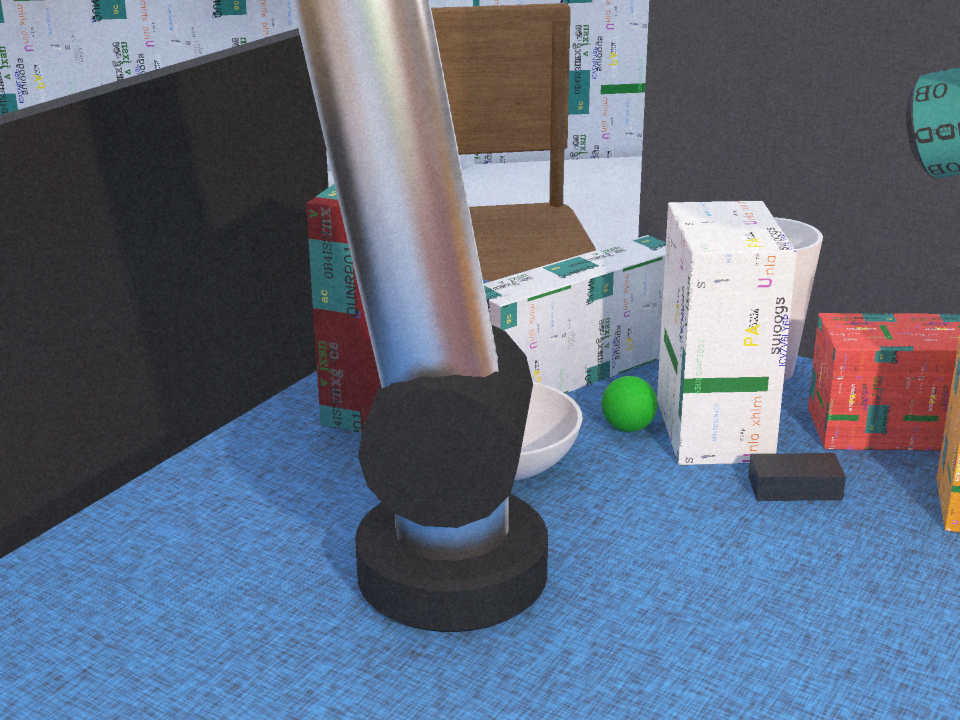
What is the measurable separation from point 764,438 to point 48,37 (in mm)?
3626

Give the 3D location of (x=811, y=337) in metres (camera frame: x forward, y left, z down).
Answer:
(1.485, -0.359, -0.024)

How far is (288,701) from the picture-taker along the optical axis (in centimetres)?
72.1

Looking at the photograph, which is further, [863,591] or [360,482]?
[360,482]

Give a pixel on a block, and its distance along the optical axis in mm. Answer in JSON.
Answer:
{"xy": [796, 477], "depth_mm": 889}

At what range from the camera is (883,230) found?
1.40 m

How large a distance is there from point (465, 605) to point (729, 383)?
260 millimetres

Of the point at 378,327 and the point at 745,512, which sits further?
the point at 745,512

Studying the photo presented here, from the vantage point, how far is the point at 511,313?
3.189ft

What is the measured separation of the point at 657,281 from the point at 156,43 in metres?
3.39

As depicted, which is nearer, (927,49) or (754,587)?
(754,587)

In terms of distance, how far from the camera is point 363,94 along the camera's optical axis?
0.66 m

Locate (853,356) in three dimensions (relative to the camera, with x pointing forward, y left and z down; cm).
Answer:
(92.5, -25.2, -0.2)

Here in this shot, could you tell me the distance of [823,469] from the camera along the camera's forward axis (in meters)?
0.90

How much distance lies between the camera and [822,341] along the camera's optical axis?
0.96 meters

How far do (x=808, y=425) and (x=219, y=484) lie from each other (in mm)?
419

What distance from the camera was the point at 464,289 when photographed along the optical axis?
2.352 ft

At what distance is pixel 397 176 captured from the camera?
68.0 centimetres
